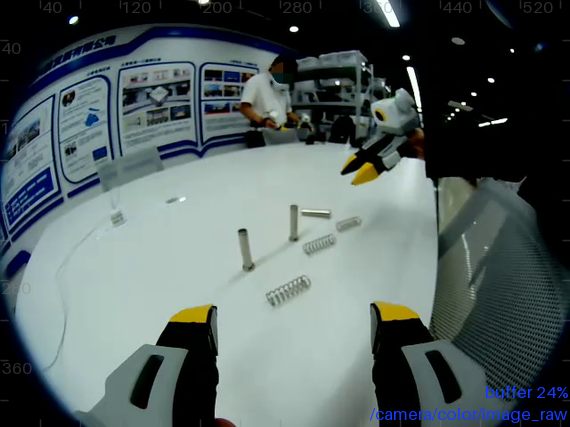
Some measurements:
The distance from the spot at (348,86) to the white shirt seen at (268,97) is 165 centimeters.
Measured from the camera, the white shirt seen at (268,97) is 135 centimeters away.
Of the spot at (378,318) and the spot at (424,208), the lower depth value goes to the spot at (378,318).
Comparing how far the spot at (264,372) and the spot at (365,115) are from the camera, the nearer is the spot at (264,372).
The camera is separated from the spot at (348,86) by 220 centimeters.
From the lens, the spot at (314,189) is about 51 centimeters away.
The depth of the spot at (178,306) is 18 centimeters.
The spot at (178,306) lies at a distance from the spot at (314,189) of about 43 centimeters.
